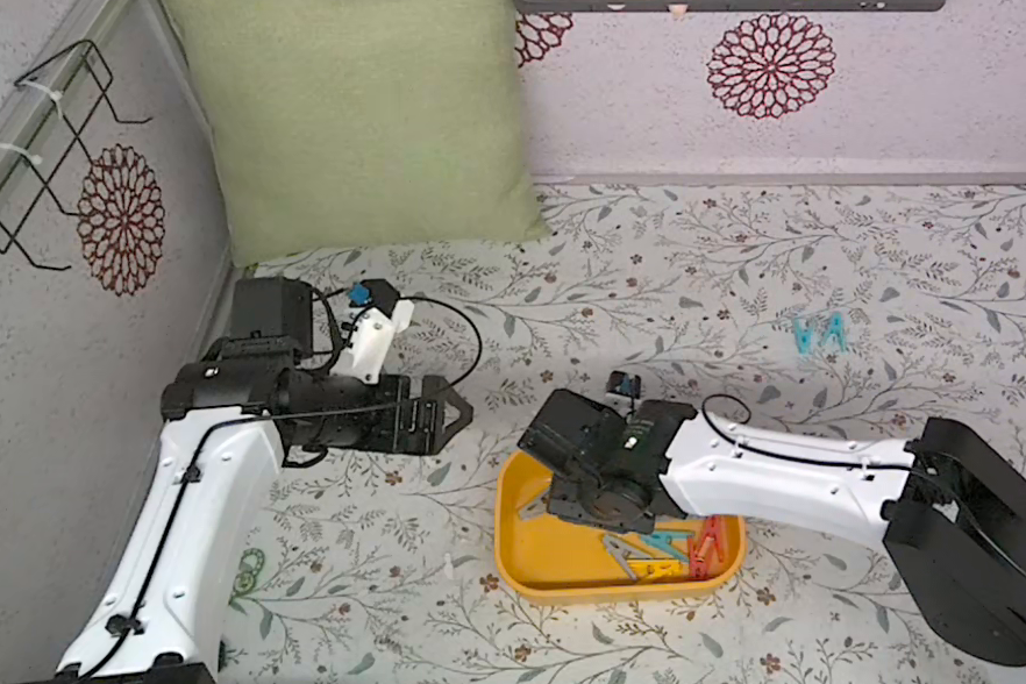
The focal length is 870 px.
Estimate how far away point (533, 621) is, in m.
0.858
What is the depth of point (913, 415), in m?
1.005
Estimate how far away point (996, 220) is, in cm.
120.5
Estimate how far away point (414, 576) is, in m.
0.887
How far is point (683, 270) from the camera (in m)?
1.143
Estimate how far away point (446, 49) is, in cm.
97.4
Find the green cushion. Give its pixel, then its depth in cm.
(365, 94), 98.5 cm
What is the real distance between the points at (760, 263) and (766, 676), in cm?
51.4
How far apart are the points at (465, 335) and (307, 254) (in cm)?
26.2
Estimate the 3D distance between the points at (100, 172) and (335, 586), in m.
0.510
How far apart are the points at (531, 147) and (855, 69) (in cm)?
46.6
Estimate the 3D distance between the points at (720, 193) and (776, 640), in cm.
60.9
